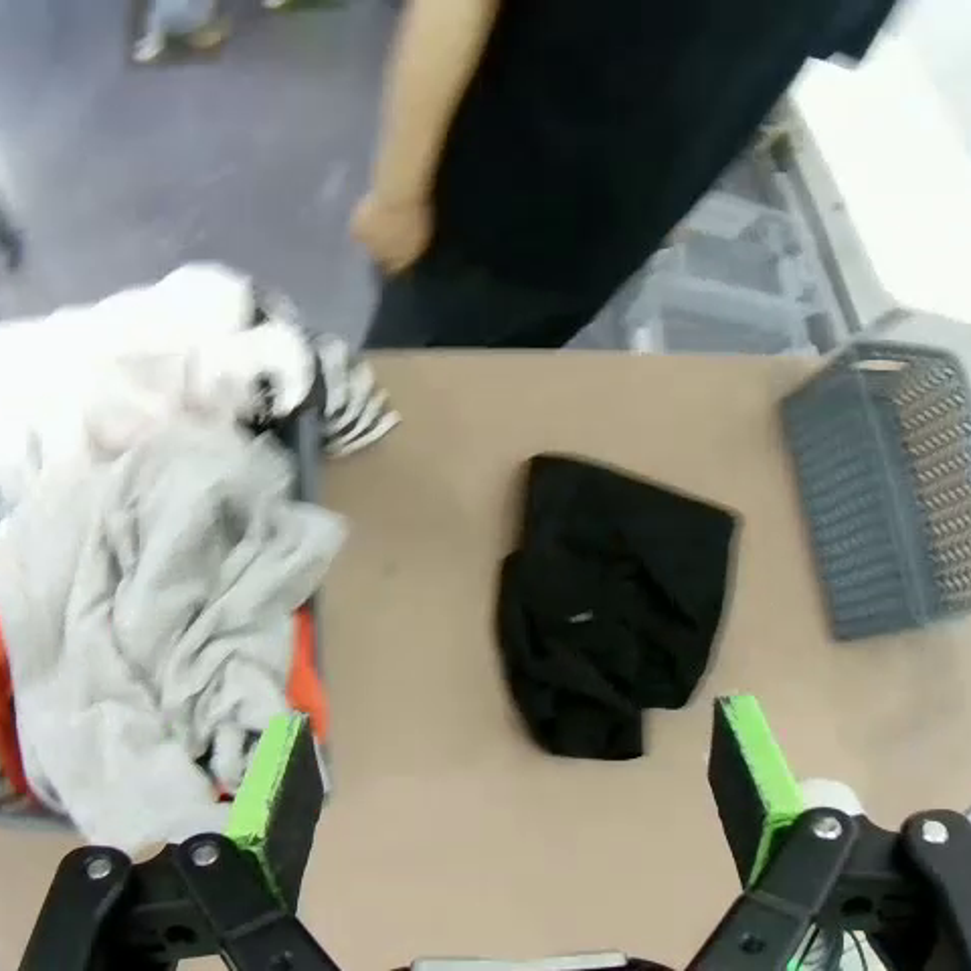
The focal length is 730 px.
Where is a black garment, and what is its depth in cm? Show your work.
Position in the image: (613, 585)
Edge pixels: (569, 755), (640, 480)
Size in pixels = sqrt((640 - 569)^2 + (755 - 480)^2) = 284 px
Actual size ≈ 24.5 cm
Depth = focal length * actual size / size in pixels = 730 * 24.5 / 284 = 63.0 cm
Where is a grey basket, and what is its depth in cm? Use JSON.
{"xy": [901, 405], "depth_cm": 82.7}
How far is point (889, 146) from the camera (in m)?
1.126
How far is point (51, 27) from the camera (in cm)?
155.9
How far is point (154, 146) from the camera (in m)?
1.570
